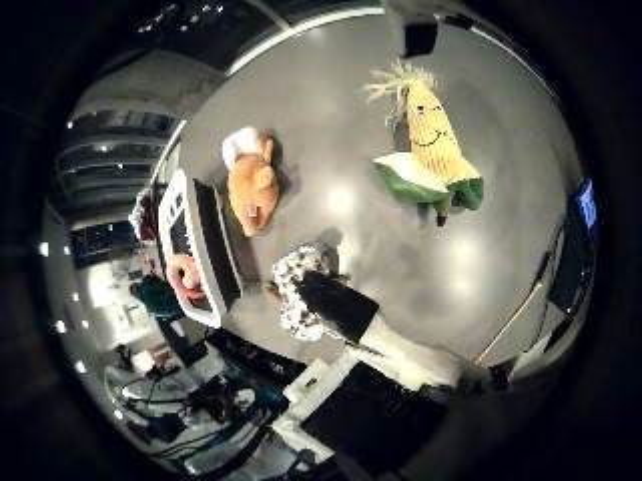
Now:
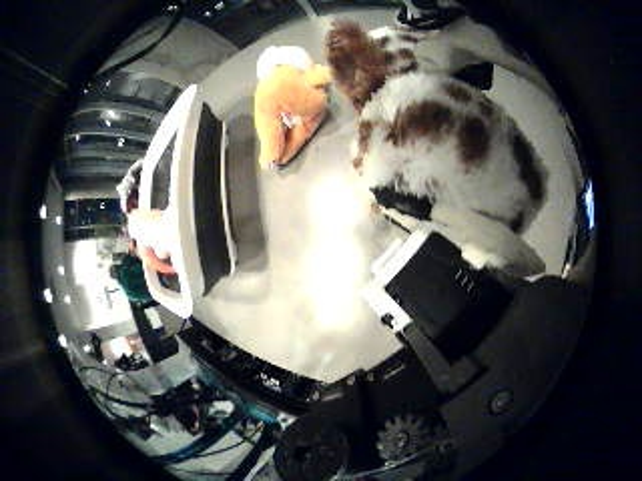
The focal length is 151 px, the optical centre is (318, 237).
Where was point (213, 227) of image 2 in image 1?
[226, 272]
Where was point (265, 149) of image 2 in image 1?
[244, 224]
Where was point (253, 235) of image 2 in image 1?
[251, 273]
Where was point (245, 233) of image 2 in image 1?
[246, 271]
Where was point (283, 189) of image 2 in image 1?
[265, 242]
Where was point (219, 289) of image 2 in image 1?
[236, 305]
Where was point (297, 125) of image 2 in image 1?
[261, 206]
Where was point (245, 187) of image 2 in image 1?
[241, 239]
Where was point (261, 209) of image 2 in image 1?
[254, 255]
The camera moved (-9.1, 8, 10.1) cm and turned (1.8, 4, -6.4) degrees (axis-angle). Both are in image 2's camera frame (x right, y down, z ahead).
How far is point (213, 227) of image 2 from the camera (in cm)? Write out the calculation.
In image 1: (226, 272)
Lens distortion: too large to triangulate
Depth by eye ≈ 19.2 cm
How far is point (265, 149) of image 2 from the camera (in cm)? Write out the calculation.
In image 1: (244, 224)
Lens distortion: too large to triangulate
Depth by eye ≈ 15.5 cm
